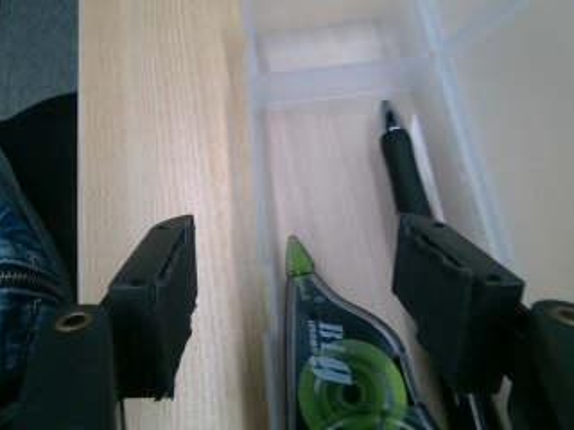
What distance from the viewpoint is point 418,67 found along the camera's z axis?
172mm

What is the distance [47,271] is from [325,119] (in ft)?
0.533

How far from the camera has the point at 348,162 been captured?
0.158 meters

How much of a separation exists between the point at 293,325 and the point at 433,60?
0.428ft

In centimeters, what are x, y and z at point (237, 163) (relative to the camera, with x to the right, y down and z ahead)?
(-2.1, -2.1, 16.0)

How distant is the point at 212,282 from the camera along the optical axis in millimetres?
143

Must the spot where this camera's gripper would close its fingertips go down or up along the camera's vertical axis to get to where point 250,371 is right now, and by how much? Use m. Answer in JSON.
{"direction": "down", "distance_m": 0.047}

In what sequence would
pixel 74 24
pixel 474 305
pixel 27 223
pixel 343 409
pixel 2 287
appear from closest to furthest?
pixel 474 305 < pixel 343 409 < pixel 2 287 < pixel 27 223 < pixel 74 24

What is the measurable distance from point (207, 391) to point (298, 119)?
111 mm

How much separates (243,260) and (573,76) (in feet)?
0.510

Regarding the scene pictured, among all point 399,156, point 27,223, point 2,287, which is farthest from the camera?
point 27,223

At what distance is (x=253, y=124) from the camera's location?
0.166 m

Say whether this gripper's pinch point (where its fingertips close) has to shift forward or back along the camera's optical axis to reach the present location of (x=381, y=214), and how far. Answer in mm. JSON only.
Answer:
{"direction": "forward", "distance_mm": 37}

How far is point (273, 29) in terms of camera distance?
0.604 ft

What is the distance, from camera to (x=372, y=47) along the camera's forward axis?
0.583 ft

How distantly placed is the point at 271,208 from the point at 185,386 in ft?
0.232

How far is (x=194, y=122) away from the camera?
0.168 m

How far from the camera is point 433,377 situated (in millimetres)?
118

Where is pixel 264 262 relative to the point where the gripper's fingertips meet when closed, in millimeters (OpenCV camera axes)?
(-10, 11, 31)

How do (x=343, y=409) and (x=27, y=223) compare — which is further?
(x=27, y=223)

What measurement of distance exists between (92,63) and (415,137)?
0.153m

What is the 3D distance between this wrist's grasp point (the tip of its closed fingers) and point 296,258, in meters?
0.020

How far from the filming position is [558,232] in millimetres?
145

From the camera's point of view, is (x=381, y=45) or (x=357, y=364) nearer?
(x=357, y=364)

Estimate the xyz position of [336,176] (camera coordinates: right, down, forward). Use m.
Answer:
(0.019, -0.015, 0.156)

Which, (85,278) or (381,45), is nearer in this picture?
(85,278)

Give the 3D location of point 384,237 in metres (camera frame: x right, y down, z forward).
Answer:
(0.036, 0.008, 0.146)
